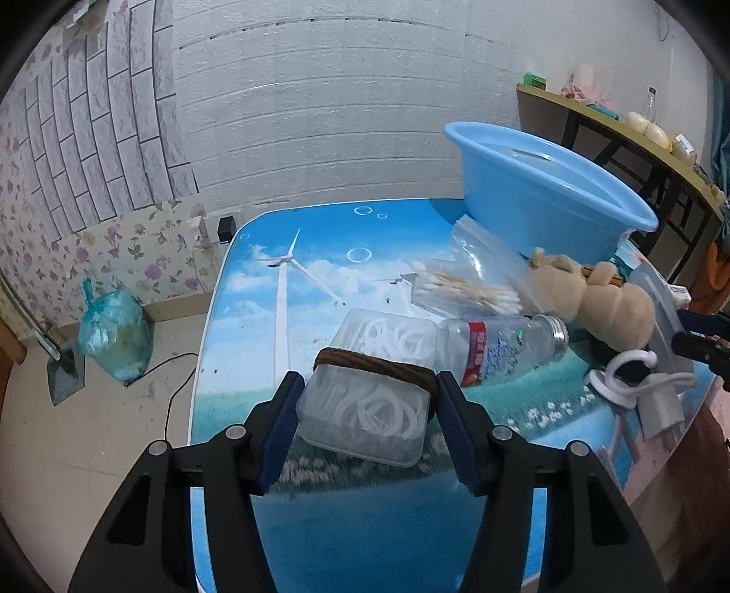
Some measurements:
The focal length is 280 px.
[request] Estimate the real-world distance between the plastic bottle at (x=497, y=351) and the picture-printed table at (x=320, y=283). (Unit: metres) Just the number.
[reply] 0.137
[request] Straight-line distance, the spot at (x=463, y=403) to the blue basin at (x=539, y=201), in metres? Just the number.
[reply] 0.175
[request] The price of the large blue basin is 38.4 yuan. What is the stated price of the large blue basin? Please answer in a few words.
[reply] 38.4 yuan
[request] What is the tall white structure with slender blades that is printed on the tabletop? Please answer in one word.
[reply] Turbine
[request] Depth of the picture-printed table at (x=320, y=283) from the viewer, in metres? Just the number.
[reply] 0.211
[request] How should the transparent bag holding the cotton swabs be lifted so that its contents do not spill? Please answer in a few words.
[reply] Gently, keeping the opening upward
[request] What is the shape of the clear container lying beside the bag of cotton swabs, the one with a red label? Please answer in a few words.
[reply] Cylindrical with a narrower neck
